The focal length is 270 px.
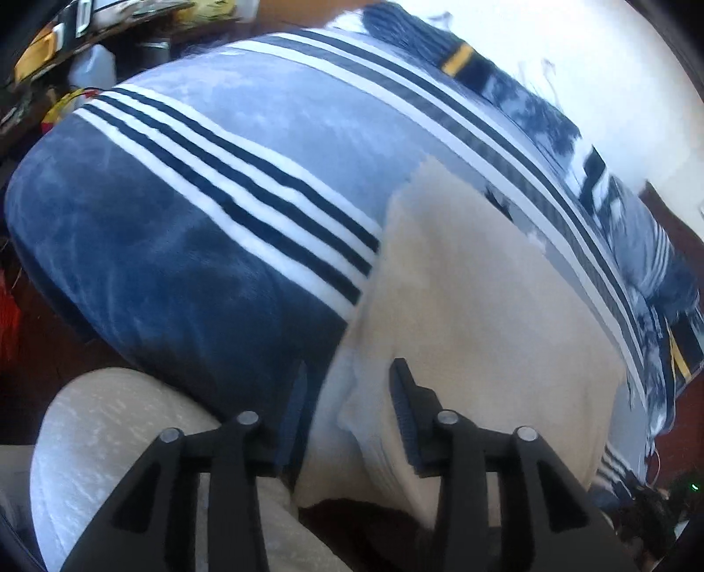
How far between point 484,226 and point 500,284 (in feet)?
0.218

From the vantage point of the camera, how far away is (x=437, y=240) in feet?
0.756

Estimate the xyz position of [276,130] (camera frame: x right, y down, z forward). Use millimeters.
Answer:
(-78, -179, 250)

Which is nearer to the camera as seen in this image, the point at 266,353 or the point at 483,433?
the point at 483,433

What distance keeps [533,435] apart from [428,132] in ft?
1.414

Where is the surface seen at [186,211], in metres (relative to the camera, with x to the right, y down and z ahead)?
(-0.129, -0.067, 0.181)

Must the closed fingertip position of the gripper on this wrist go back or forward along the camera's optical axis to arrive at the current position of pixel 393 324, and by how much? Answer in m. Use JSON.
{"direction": "forward", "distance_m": 0.058}

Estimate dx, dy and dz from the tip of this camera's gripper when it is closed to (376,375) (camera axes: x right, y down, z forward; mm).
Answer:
(19, 17, 41)

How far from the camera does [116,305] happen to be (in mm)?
139

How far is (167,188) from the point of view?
18.1cm

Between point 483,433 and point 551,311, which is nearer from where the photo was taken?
point 483,433

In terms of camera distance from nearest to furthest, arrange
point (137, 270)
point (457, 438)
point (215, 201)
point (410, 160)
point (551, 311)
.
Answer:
point (457, 438), point (137, 270), point (215, 201), point (551, 311), point (410, 160)

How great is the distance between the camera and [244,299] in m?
0.173

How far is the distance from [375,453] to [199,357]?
126 millimetres

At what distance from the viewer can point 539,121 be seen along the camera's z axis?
63.0 centimetres

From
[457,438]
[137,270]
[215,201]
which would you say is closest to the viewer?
[457,438]

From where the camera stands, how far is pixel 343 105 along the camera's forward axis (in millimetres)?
316

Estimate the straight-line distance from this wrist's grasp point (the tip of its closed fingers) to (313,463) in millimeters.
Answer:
76

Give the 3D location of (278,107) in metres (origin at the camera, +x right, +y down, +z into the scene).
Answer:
(-0.086, -0.232, 0.269)

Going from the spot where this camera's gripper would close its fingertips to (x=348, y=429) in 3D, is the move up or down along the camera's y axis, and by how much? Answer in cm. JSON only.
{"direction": "down", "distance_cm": 5.0}

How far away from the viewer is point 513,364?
0.687 feet

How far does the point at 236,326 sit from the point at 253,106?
0.270 m

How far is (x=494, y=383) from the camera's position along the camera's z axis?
19.7 cm

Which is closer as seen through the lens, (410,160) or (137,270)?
(137,270)

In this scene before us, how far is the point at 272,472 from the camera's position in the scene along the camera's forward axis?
6.7 cm

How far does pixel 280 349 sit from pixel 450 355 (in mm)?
123

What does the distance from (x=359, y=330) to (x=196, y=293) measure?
11.5 centimetres
